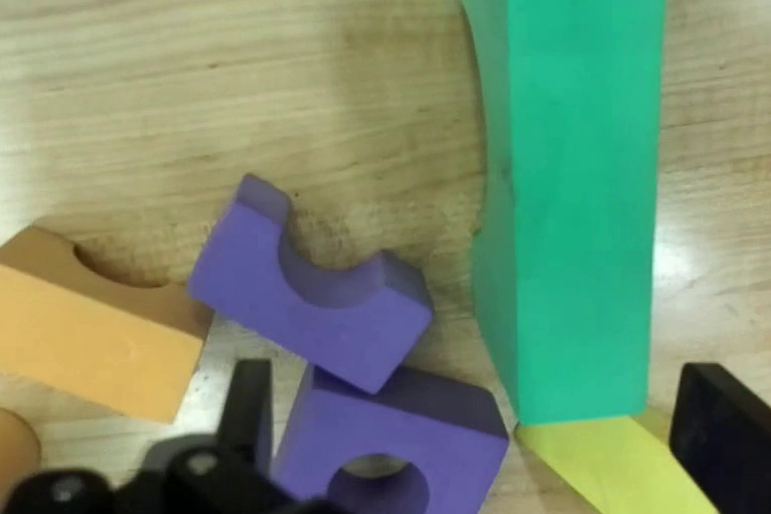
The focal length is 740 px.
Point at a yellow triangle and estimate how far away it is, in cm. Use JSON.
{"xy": [626, 488], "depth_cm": 27.6}
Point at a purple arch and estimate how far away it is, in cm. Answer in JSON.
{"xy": [318, 296], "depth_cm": 25.2}
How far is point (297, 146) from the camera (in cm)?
26.0
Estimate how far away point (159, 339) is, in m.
0.248
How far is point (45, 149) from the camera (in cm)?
26.1
